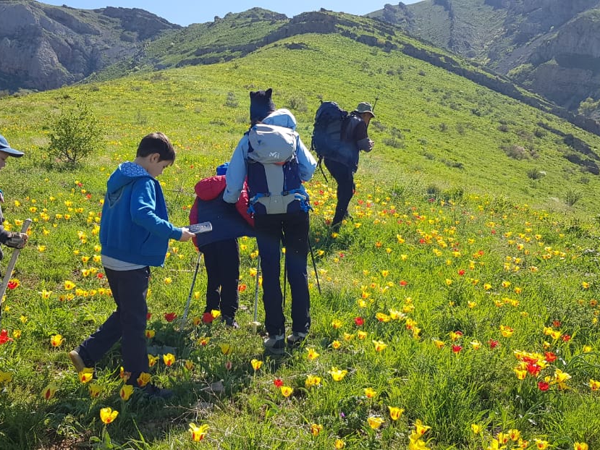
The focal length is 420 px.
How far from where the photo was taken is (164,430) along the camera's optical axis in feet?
9.31

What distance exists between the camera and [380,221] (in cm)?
807

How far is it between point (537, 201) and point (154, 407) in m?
22.4

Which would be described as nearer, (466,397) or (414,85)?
(466,397)

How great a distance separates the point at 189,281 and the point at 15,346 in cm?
210

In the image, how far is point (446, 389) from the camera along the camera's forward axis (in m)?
3.34

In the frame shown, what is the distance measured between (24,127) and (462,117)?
42.8 m

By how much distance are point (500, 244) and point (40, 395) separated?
7432 mm

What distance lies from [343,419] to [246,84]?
3955 centimetres

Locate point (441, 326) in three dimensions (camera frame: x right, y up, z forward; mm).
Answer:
(1451, -1062, 4596)

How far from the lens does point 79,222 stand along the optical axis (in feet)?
21.6

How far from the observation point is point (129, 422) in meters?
2.87

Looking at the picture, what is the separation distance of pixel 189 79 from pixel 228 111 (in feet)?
53.7

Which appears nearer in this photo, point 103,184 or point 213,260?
point 213,260

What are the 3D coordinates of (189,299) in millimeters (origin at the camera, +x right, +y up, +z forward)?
(-1132, -759, 4126)

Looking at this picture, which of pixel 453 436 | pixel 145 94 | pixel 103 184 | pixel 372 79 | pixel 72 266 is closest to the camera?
pixel 453 436

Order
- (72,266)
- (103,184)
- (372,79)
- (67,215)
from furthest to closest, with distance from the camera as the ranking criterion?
(372,79)
(103,184)
(67,215)
(72,266)

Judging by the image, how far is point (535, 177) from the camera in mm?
31691

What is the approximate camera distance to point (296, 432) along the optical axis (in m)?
2.85

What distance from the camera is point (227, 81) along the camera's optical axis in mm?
39695

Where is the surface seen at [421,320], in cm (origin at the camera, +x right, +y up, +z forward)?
(126, -102, 464)

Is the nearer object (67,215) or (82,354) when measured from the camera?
(82,354)

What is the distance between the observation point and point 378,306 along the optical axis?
481cm
